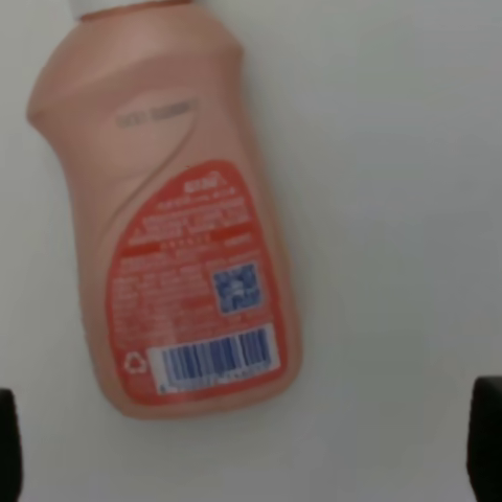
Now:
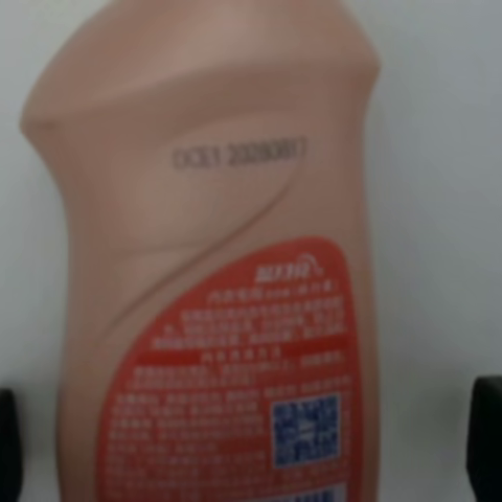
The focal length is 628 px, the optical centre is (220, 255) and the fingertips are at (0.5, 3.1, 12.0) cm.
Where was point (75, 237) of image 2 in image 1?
[71, 182]
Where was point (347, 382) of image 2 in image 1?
[258, 253]
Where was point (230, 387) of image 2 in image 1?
[182, 264]
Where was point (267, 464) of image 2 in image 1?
[216, 313]
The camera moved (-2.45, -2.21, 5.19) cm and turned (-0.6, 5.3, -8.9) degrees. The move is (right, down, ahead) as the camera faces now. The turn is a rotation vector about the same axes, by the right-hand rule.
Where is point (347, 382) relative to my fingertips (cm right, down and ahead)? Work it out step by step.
Same point in image 1: (258, 253)
Lens distortion: small
With the camera's turn undone = (258, 253) rotated by (0.6, -5.3, 8.9) degrees = (200, 248)
Parallax in x = 200 - 347 = -147 px
Pixels from centre = 200 - 220 = -20 px
Depth = (focal length * move right - pixels from centre * move ahead) / parallax = (628 * (-2.45) - (-20) * 5.19) / (-147) = (-1538.6 - (-103.8)) / (-147) = -1434.8 / (-147) = 9.8 cm
Right of the camera = (x - centre x) * depth / focal length = (347 - 220) * 9.8 / 628 = 2.0 cm
Down from the camera = (y - centre y) * depth / focal length = (382 - 255) * 9.8 / 628 = 2.0 cm
Offset = (right, down, depth) - fingertips = (2.0, 2.0, 9.8) - (0.5, 3.1, 12.0) = (1.5, -1.1, -2.2) cm
If I closed now, would that point be between the fingertips? no
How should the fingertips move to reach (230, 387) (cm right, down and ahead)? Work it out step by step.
Same point in image 1: (182, 264)
Lens distortion: small
With the camera's turn undone = (182, 264) rotated by (0.6, -5.3, 8.9) degrees = (123, 247)
Parallax in y = 247 - 387 = -140 px
Pixels from centre = 247 - 255 = -8 px
Depth = (focal length * move down - pixels from centre * move ahead) / parallax = (628 * (-2.21) - (-8) * 5.19) / (-140) = (-1387.88 - (-41.52)) / (-140) = -1346.36 / (-140) = 9.6 cm
Right of the camera = (x - centre x) * depth / focal length = (230 - 220) * 9.6 / 628 = 0.2 cm
Down from the camera = (y - centre y) * depth / focal length = (387 - 255) * 9.6 / 628 = 2.0 cm
Offset = (right, down, depth) - fingertips = (0.2, 2.0, 9.6) - (0.5, 3.1, 12.0) = (-0.3, -1.1, -2.4) cm
If I closed now, would that point be between the fingertips? no
